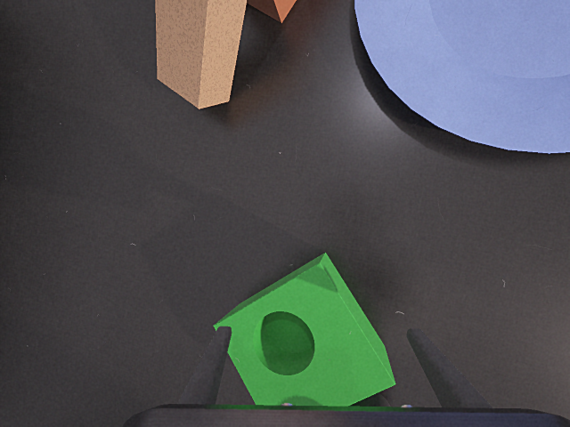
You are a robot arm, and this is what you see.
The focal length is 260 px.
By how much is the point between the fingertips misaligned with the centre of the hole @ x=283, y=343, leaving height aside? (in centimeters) 3.3 cm
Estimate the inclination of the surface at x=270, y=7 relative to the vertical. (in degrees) 0 deg
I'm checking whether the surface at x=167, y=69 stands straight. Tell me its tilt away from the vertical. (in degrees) 53 deg
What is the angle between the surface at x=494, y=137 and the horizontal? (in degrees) 13 deg
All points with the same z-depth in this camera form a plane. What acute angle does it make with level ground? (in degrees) 14 deg
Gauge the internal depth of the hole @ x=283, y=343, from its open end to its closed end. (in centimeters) 2.6 cm
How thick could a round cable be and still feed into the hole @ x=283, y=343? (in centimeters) 4.0 cm
